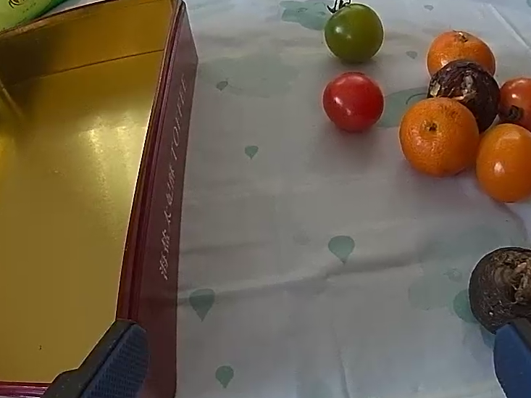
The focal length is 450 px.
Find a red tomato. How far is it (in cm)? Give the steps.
Location: (351, 99)
Endpoints: (331, 80), (374, 122)
Span in the image = √((374 - 331)² + (122 - 80)²) = 60 px
True span ≈ 3.1 cm
Distance = focal length × true span / span in the image = 450 × 3.1 / 60 = 23.2 cm
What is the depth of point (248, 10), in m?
0.313
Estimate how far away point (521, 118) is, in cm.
21.9
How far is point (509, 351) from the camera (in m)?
0.096
